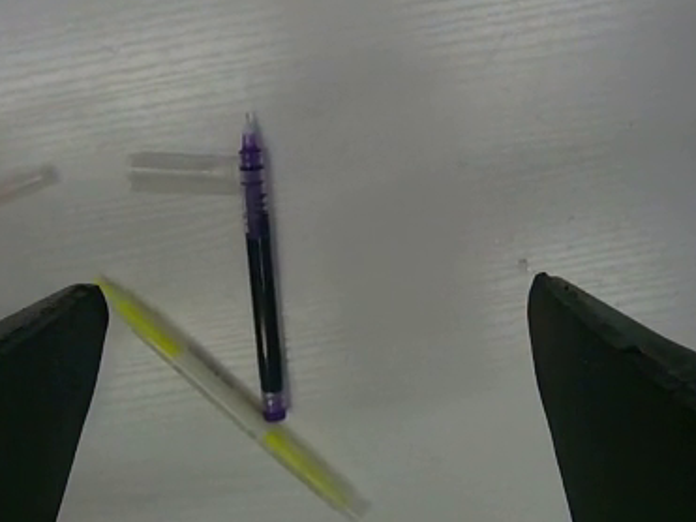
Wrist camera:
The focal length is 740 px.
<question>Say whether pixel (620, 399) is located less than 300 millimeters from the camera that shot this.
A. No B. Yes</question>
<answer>B. Yes</answer>
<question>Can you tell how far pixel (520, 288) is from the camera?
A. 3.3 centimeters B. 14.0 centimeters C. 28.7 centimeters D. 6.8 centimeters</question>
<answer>C. 28.7 centimeters</answer>
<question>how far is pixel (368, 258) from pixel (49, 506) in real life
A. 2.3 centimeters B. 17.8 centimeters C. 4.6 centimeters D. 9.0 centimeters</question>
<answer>B. 17.8 centimeters</answer>
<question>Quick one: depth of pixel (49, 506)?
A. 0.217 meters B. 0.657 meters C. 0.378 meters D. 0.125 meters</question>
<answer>D. 0.125 meters</answer>
